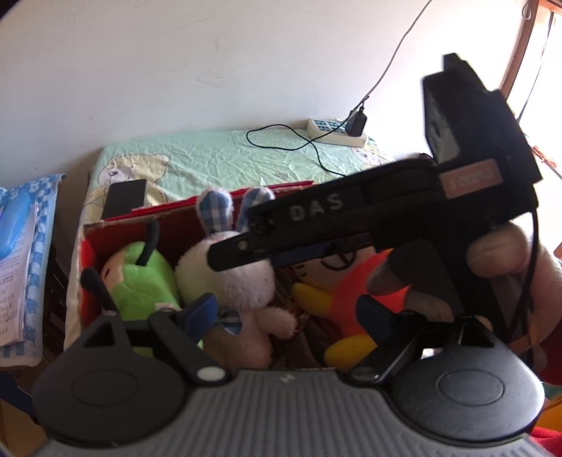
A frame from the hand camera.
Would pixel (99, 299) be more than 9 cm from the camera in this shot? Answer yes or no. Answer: Yes
